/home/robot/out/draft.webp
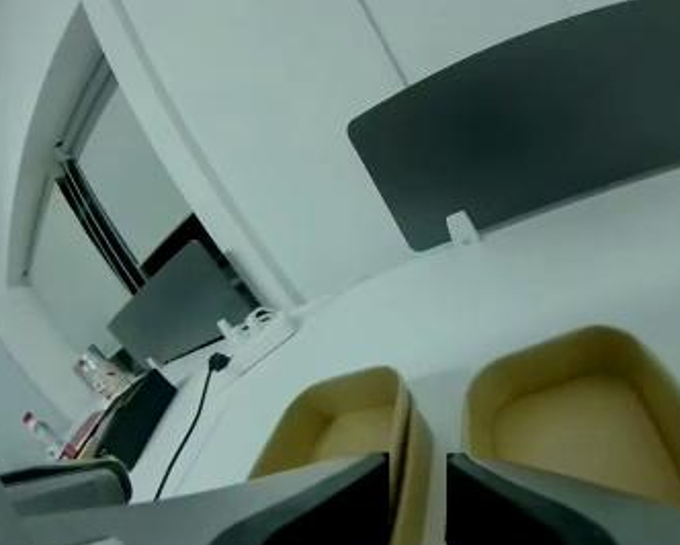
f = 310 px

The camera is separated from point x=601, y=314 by 197 millimeters.
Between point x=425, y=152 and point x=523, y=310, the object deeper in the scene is point x=425, y=152.
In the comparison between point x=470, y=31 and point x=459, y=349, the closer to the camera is point x=459, y=349.
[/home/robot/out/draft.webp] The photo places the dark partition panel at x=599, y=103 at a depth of 294 millimeters.
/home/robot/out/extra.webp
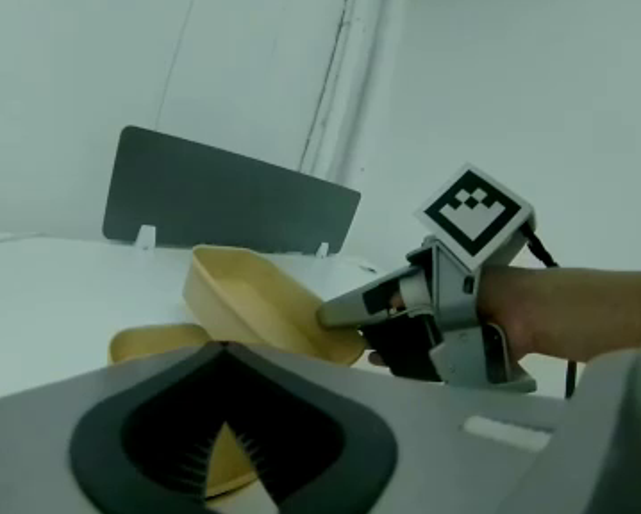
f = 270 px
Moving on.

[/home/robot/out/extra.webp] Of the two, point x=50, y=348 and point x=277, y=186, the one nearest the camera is point x=50, y=348.
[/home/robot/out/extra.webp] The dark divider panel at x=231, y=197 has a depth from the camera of 592 millimeters.
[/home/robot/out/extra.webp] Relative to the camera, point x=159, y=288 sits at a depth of 401 millimeters.
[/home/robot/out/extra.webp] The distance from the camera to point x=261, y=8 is 539 millimeters.
